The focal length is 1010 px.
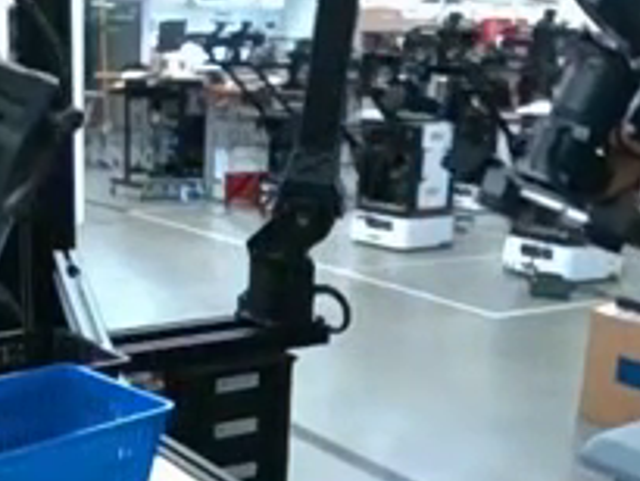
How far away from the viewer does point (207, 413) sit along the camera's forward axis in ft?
2.935

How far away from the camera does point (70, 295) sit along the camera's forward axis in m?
0.776

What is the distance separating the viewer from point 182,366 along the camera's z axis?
0.878 metres

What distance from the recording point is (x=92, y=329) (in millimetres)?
759

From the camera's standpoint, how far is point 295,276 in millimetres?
943

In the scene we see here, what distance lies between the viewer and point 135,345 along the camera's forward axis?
0.868 metres
